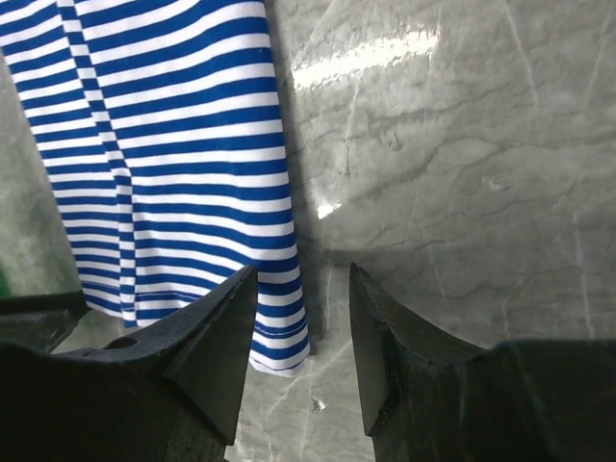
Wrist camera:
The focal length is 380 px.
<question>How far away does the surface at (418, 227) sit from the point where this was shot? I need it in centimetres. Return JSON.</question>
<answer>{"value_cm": 13.1}</answer>
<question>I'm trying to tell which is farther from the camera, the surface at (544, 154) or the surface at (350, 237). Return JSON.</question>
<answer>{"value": "surface at (350, 237)"}</answer>
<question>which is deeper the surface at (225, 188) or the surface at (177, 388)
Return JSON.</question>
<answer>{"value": "surface at (225, 188)"}</answer>
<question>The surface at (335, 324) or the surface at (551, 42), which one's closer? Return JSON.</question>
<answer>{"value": "surface at (551, 42)"}</answer>
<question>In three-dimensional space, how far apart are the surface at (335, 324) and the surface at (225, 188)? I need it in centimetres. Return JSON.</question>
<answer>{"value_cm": 7.5}</answer>
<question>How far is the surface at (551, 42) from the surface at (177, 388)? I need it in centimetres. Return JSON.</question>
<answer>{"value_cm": 11.7}</answer>
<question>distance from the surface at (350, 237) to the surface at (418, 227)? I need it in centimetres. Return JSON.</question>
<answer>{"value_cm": 2.7}</answer>
